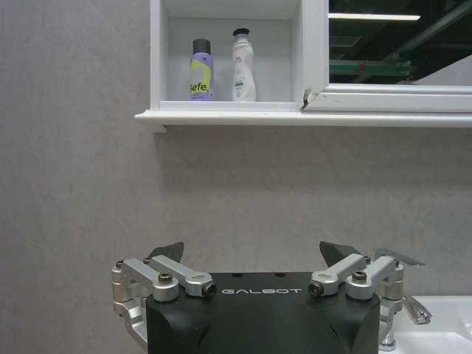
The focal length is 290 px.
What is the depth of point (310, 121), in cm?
50.4
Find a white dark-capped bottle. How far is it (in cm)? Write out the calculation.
Position in the image: (243, 65)
Edges: (244, 28), (244, 101)
Span in pixels = 101 - 28 = 73 px
Real span ≈ 13.9 cm
Depth = focal length * real span / span in pixels = 290 * 13.9 / 73 = 55.2 cm
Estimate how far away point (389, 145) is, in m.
0.643
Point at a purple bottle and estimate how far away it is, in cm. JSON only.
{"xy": [201, 69], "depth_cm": 53.5}
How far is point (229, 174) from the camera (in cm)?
62.8
